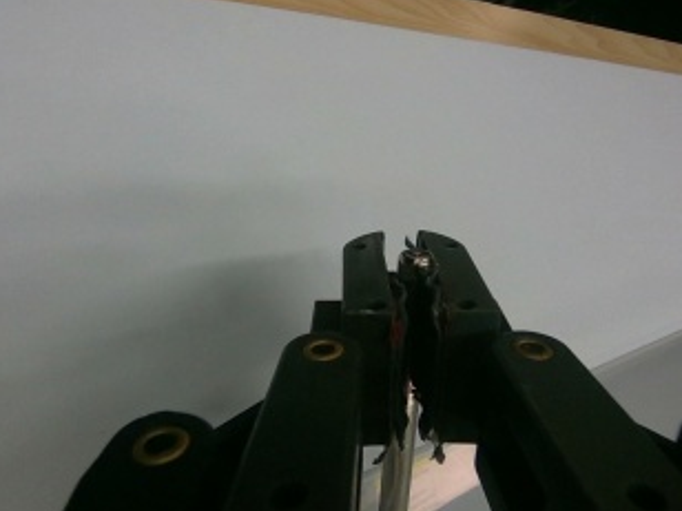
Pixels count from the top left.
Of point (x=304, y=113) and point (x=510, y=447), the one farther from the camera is point (x=304, y=113).
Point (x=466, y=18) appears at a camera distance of 30.2cm.
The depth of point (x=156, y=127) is 14.8cm.
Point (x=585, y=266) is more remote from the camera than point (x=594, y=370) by 2.7cm.
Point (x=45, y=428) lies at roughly 10.1cm from the camera.
